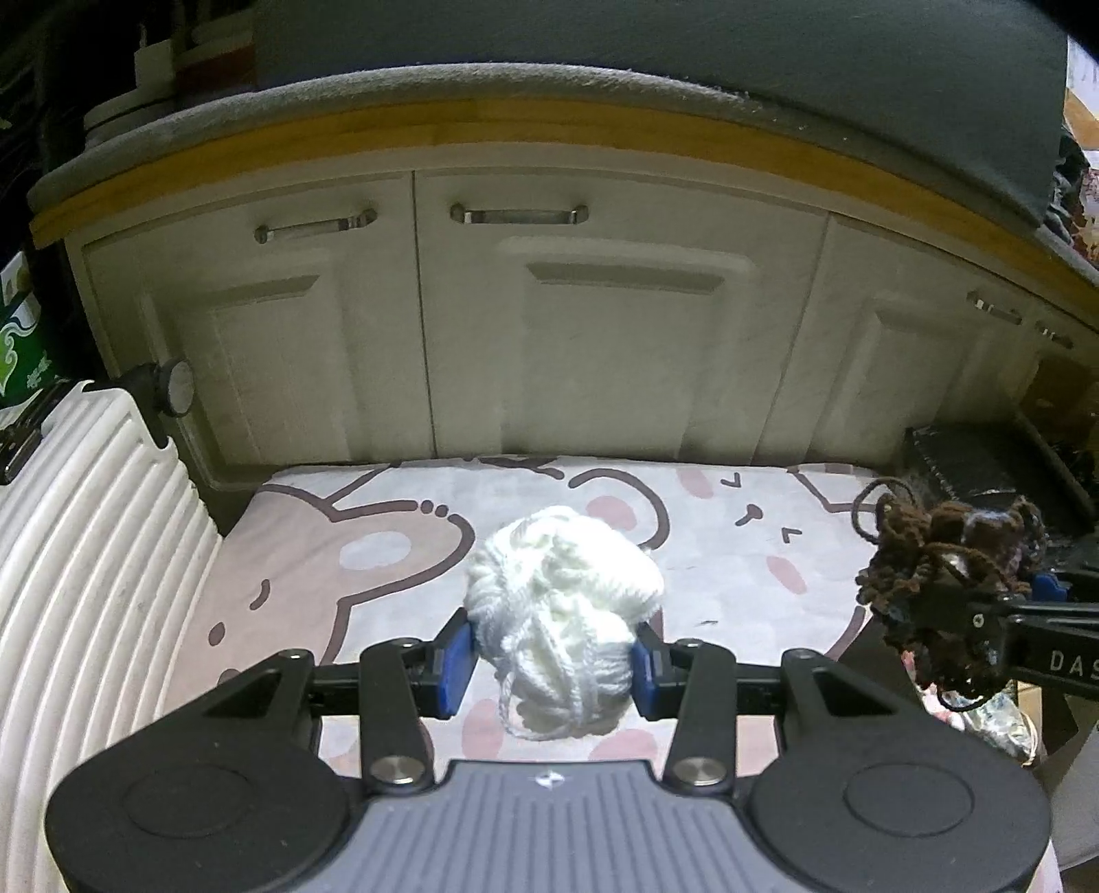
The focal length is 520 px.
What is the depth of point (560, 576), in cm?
12.7
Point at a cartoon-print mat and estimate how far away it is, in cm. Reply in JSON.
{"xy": [384, 542], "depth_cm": 43.9}
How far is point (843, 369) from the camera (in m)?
0.468
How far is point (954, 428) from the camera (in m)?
0.504
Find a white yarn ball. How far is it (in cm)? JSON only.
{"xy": [560, 611], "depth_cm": 12.4}
